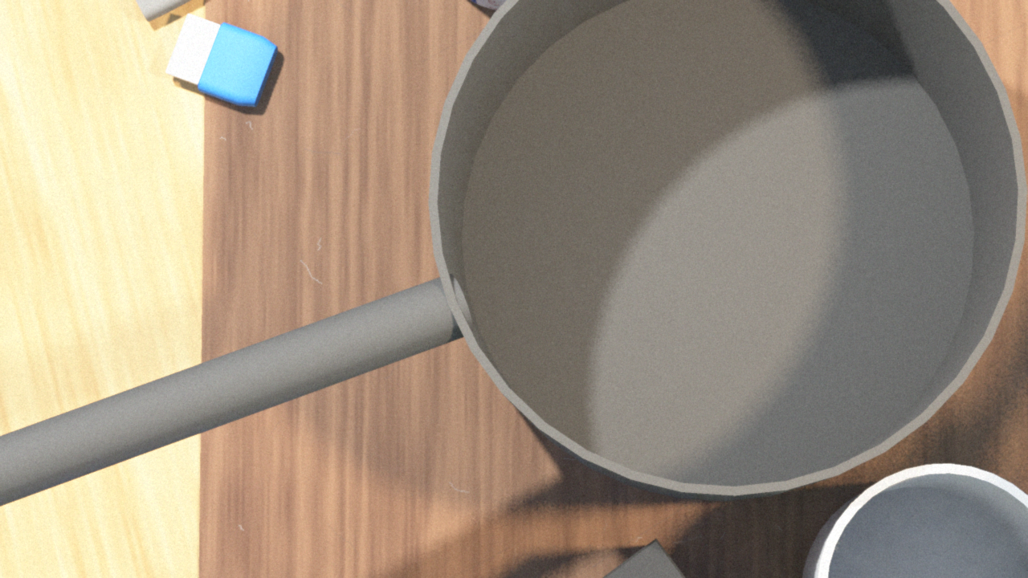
| viewer distance to the plug @ column 222, row 60 | 1.2 m |
| viewer distance to the pot @ column 671, row 246 | 1.2 m |
| viewer distance to the point at column 516, row 303 | 1.2 m |
